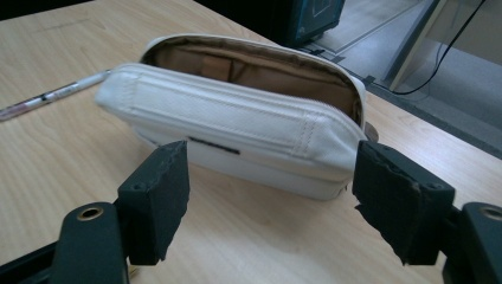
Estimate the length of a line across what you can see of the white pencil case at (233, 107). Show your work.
True span: about 12.2 cm
Endpoints: (215, 169), (252, 42)
Apparent span = sqrt((252 - 215)^2 + (169 - 42)^2) = 132 px
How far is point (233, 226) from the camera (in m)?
0.223
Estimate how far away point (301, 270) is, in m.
0.202
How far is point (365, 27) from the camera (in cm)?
201.0
